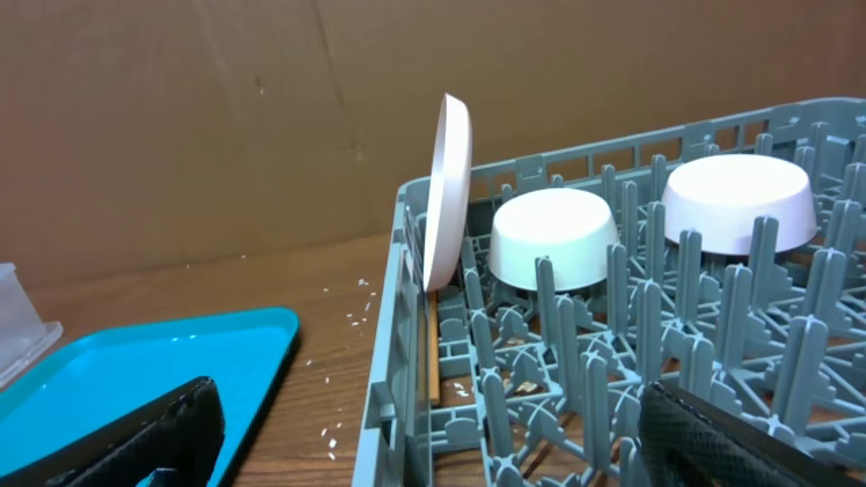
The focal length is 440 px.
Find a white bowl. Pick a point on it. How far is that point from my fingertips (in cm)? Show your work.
Where the fingertips would meet: at (428, 402), depth: about 9.5 cm
White bowl: at (555, 223), depth: about 35.4 cm
Forward = object depth - fingertip depth = 35.4 - 9.5 = 25.9 cm
Right of the fingertips: about 10.2 cm
Down from the fingertips: about -4.9 cm
Total distance = sqrt(forward^2 + right^2 + down^2) = sqrt(25.9^2 + 10.2^2 + (-4.9)^2) = 28.3 cm
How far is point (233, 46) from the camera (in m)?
0.546
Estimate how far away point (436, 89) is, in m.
0.557
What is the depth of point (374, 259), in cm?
58.0
